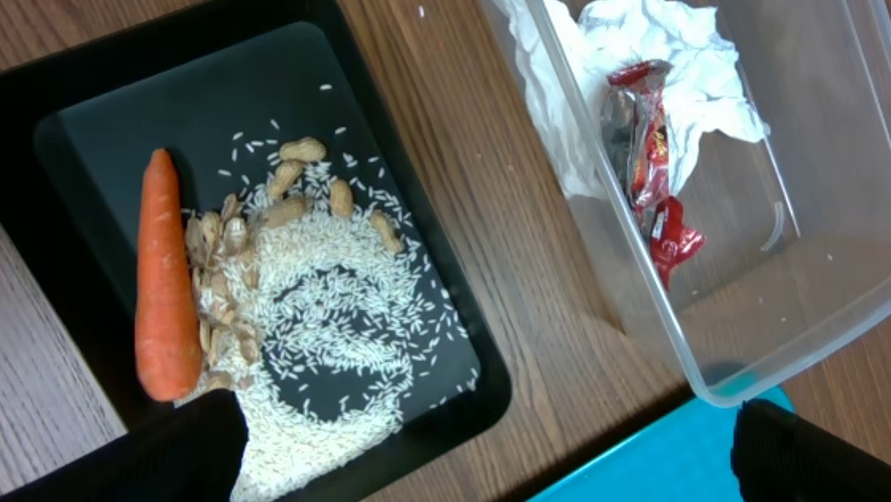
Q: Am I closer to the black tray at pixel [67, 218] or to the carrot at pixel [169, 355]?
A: The carrot.
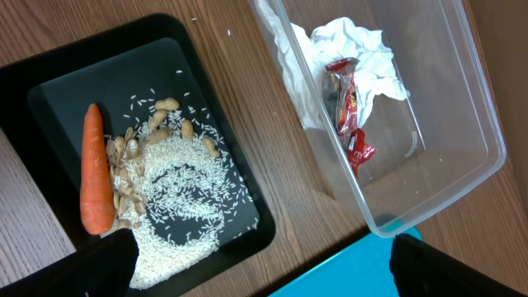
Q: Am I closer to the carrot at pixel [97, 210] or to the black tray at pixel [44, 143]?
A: The carrot.
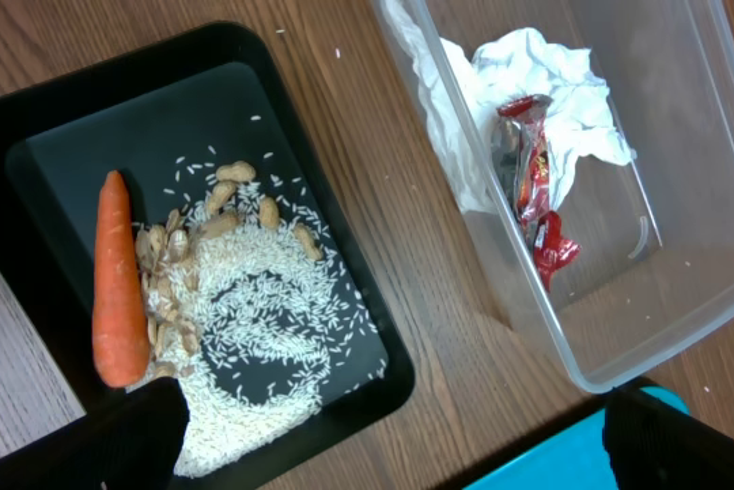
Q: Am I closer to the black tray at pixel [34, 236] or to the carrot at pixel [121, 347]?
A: The carrot.
